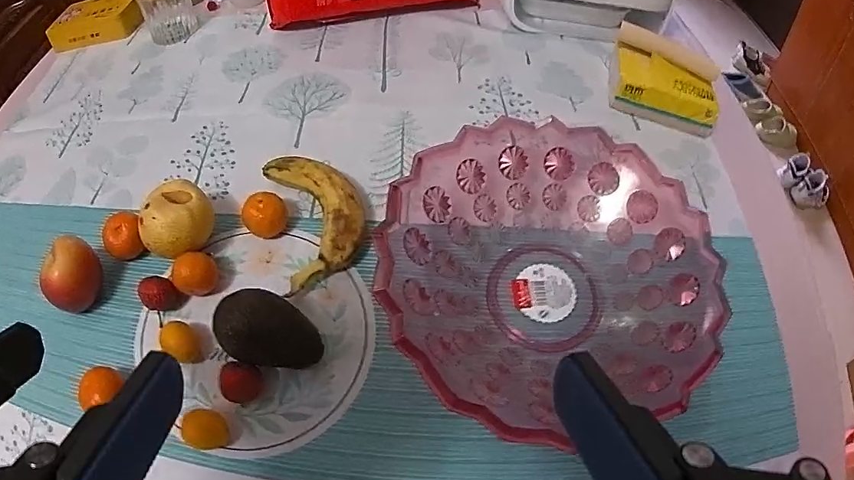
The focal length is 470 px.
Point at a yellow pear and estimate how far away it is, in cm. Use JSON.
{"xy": [177, 214], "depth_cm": 36.3}
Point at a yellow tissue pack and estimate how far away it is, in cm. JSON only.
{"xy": [650, 86], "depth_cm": 44.7}
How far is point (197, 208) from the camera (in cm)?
37.7
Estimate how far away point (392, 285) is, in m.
0.31
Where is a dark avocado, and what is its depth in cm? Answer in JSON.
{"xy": [258, 328], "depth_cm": 31.5}
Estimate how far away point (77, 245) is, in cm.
36.1
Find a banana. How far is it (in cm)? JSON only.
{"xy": [343, 231], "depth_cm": 38.4}
